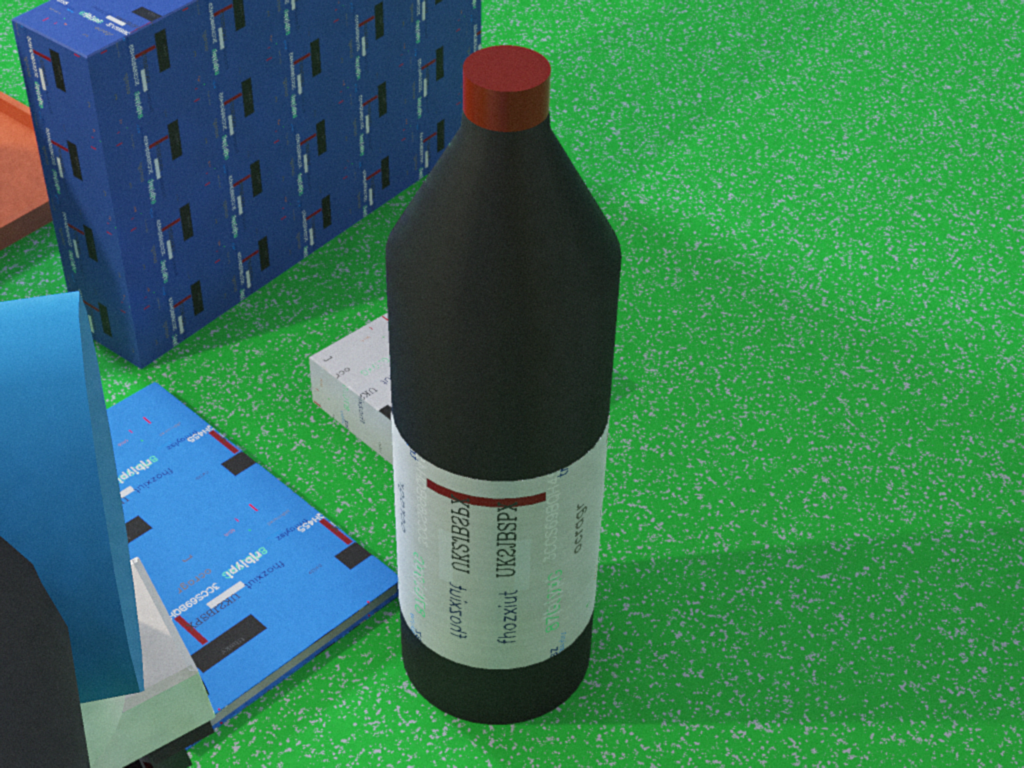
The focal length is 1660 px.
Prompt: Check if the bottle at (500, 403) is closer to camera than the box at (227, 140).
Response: yes

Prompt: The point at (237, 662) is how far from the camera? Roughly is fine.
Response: 75cm

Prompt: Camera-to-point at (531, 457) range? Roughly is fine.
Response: 63cm

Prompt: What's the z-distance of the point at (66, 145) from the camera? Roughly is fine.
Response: 84cm

